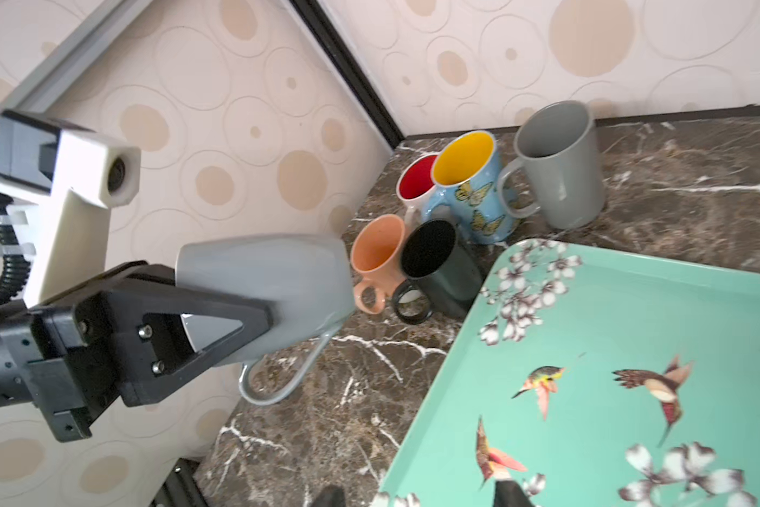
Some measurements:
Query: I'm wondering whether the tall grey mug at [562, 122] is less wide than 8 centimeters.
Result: No.
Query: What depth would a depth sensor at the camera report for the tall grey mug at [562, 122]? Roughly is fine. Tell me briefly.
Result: About 41 centimeters from the camera.
